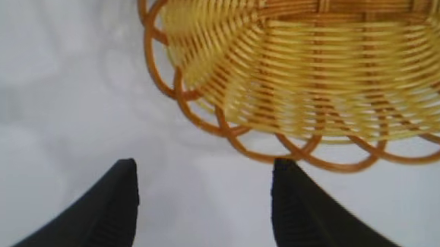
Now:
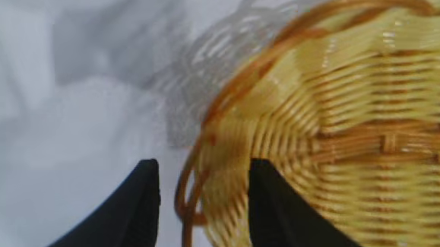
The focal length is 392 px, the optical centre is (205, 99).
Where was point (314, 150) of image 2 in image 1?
[261, 6]
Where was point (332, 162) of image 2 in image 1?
[276, 17]
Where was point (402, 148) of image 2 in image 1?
[334, 8]
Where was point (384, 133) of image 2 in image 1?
out of view
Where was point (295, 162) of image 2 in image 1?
[245, 16]
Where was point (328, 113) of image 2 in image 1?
out of view
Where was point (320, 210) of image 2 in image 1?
[268, 63]
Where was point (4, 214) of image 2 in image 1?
[9, 81]
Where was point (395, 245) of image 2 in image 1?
[332, 97]
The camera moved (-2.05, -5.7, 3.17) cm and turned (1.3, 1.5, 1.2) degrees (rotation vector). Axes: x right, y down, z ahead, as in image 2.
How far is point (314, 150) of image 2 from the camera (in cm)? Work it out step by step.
In image 1: (261, 6)
Lens distortion: small
With the camera's turn undone = (261, 6) rotated by (-1.3, -1.5, -1.2) degrees = (248, 15)
Disparity in y = 15 - 150 = -135 px
Pixels from centre = 15 - 99 = -84 px
Depth = (focal length * move down - pixels from centre * move ahead) / disparity = (392 * (-5.7) - (-84) * 3.17) / (-135) = (-2234.4 - (-266.28)) / (-135) = -1968.12 / (-135) = 14.6 cm
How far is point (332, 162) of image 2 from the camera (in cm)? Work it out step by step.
In image 1: (276, 17)
Lens distortion: small
With the camera's turn undone = (276, 17) rotated by (-1.3, -1.5, -1.2) degrees = (264, 25)
Disparity in y = 25 - 162 = -137 px
Pixels from centre = 25 - 99 = -74 px
Depth = (focal length * move down - pixels from centre * move ahead) / disparity = (392 * (-5.7) - (-74) * 3.17) / (-137) = (-2234.4 - (-234.58)) / (-137) = -1999.82 / (-137) = 14.6 cm
